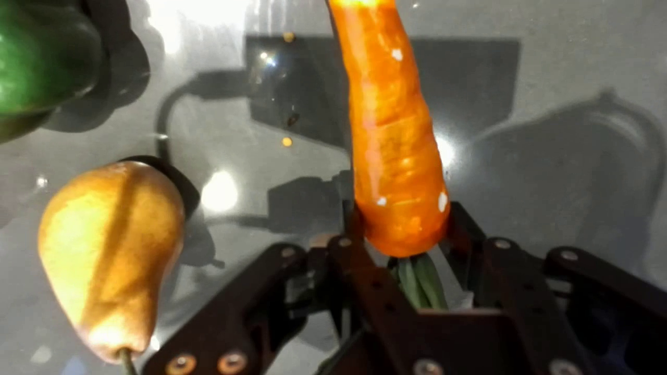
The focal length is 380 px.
<question>Could you tell me how far apart the green pepper located at (44,62) and the orange carrot located at (388,120) really are?</question>
<answer>That's roughly 12.0 centimeters.</answer>
<question>Is the brown-yellow pear more than 10 centimeters wide, edge to edge? (Y/N)</question>
<answer>N.</answer>
<question>For the brown-yellow pear and the green pepper, which is farther from the camera?</question>
<answer>The brown-yellow pear, I'd say.</answer>
<question>At what distance from the camera does the orange carrot appear?</question>
<answer>Roughly 14.1 centimeters.</answer>
